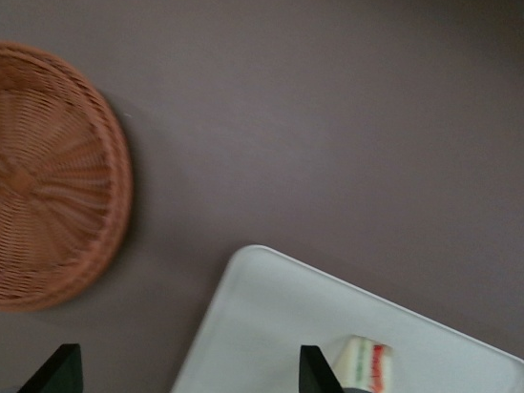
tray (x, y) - column 276, row 351
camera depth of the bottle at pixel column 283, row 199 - Bottle not visible.
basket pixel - column 18, row 178
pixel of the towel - Towel not visible.
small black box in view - No.
